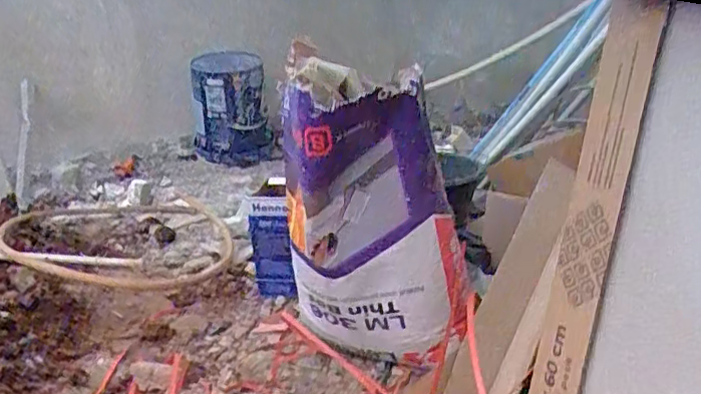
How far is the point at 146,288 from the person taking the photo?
126.2cm

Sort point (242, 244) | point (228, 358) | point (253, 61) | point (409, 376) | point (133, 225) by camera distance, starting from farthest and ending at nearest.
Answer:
point (253, 61)
point (133, 225)
point (242, 244)
point (228, 358)
point (409, 376)

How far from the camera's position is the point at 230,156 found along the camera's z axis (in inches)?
84.33

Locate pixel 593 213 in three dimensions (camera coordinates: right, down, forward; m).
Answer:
(0.272, 0.018, 0.652)

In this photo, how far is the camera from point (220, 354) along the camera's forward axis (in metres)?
1.095

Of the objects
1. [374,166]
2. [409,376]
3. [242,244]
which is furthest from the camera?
[242,244]

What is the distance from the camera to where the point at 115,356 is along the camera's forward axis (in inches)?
42.01

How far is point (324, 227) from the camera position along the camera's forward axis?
848 mm

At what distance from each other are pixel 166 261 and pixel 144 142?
994 millimetres

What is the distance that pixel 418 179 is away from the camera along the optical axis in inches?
41.67

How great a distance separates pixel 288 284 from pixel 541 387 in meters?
0.592

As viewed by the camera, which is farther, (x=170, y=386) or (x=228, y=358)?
(x=228, y=358)

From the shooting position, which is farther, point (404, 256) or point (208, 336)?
point (208, 336)

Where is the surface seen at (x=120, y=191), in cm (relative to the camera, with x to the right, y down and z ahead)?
(-77.0, -1.7, 195.3)

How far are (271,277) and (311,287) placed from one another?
262mm

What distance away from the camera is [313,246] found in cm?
86.9

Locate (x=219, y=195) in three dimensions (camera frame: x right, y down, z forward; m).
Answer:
(-0.437, -0.003, 1.937)

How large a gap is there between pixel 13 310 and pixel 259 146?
42.12 inches

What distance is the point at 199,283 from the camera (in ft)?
4.334

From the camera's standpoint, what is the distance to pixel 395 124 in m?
0.985

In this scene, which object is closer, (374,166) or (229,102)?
(374,166)

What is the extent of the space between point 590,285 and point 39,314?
39.48 inches

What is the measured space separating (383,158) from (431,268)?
0.191 m
